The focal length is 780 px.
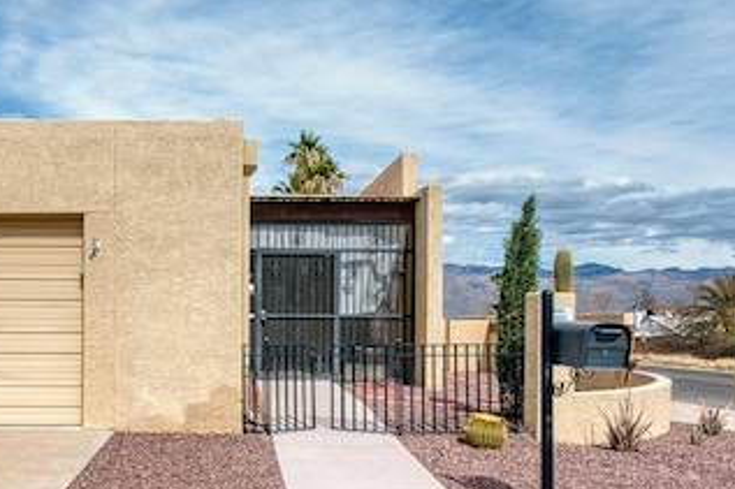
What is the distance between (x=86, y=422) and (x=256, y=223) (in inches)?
275

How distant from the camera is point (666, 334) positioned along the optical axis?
37.0 meters

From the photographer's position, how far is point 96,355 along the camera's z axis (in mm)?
8879

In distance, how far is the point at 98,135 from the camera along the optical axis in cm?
911

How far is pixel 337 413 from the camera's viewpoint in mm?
11344

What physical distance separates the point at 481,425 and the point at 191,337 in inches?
140

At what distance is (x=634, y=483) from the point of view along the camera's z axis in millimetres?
7757

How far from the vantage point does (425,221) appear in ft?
49.8

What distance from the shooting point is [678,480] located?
26.1ft

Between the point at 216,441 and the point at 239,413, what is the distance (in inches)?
24.3

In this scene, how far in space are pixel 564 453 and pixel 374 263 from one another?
7.30 m

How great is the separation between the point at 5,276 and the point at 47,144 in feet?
5.58

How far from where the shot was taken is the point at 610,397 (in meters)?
9.83

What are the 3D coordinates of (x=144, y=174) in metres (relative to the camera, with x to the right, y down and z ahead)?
(-2.69, -0.85, 9.19)

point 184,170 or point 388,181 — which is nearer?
point 184,170

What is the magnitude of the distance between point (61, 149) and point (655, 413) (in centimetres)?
805

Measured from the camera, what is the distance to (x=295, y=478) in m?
7.27

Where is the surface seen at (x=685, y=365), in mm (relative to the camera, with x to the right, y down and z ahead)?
(11945, 4782, 32281)

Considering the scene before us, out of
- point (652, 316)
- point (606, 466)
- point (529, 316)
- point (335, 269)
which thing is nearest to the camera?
point (606, 466)

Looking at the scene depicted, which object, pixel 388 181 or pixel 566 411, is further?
pixel 388 181

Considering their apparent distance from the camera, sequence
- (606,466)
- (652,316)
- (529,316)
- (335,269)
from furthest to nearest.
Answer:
(652,316)
(335,269)
(529,316)
(606,466)

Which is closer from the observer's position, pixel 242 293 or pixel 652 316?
pixel 242 293

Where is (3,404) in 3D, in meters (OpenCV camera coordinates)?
(-4.47, 1.95, 8.83)
